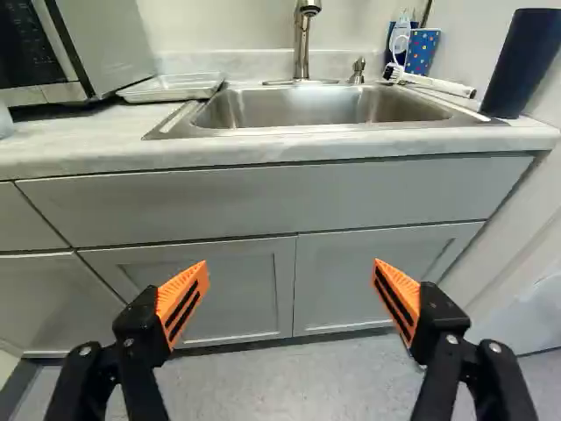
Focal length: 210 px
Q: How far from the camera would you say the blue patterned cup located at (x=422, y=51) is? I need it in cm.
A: 61.8
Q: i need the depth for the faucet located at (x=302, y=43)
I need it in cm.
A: 64.1
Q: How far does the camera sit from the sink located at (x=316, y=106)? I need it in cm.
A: 70.8
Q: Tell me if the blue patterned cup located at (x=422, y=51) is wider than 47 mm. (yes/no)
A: Yes
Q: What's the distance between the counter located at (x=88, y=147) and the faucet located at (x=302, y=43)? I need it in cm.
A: 64.8
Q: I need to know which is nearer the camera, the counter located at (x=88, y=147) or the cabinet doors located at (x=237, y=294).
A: counter
